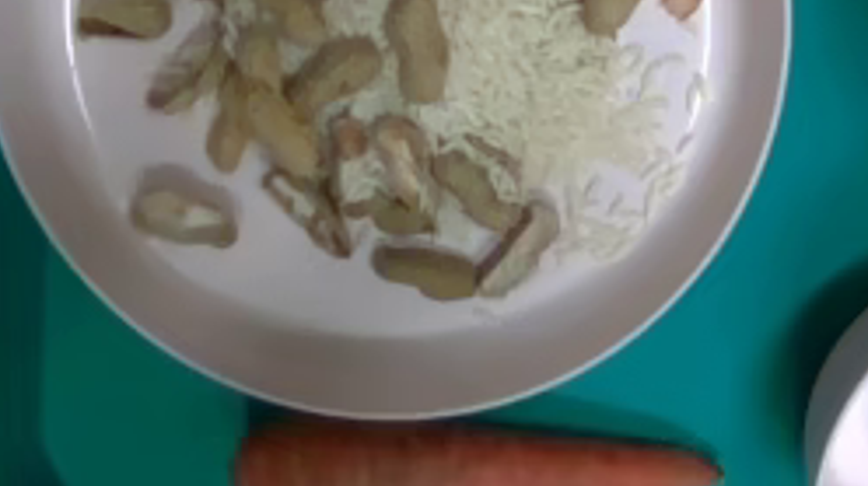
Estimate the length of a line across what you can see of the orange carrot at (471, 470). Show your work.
Real size ~ 12.9 cm
Opposite edges: (236, 470), (719, 470)
Size in the image = 719 - 236 = 483 px
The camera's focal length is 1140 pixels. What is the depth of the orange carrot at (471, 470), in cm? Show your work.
Distance from the camera = focal length * real size / size in the image = 1140 * 12.9 / 483 = 30.4 cm
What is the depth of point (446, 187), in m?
0.280
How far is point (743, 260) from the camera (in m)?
0.306
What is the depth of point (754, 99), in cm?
27.7
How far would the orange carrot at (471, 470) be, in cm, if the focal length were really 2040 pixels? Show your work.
Distance from the camera = focal length * real size / size in the image = 2040 * 12.9 / 483 = 54.5 cm
